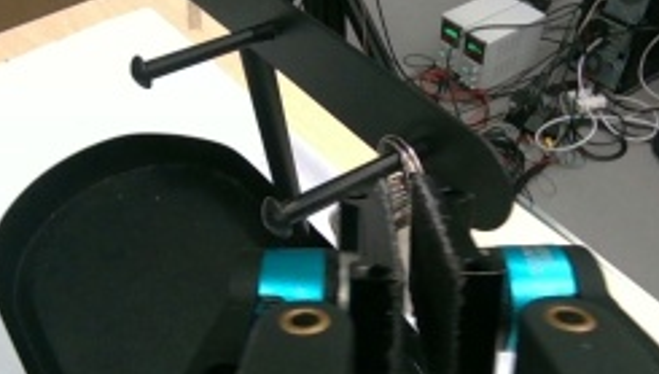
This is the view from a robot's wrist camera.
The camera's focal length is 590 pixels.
What depth would a depth sensor at the camera report for the black metal peg rack near (307, 39)?
Options: 150.5 cm | 70.7 cm | 15.6 cm | 33.2 cm
Answer:
15.6 cm
How far away does the point at (12, 364) sit from the point where this was shot?
Options: 30.2 cm | 56.3 cm
Answer:
30.2 cm
What's the camera's distance to the point at (420, 133)?
Options: 12.1 cm | 6.3 cm | 3.3 cm | 1.7 cm
Answer:
12.1 cm
Need the farther of the point at (289, 348) and the point at (133, 165) from the camera.
Options: the point at (133, 165) | the point at (289, 348)
Answer:
the point at (133, 165)
Is the point at (426, 6) more in the foreground than the point at (82, 300)?
Options: Yes | No
Answer:
No
What distance separates the point at (79, 108) from the camera?
Options: 146.0 cm | 80.8 cm | 44.8 cm
Answer:
44.8 cm
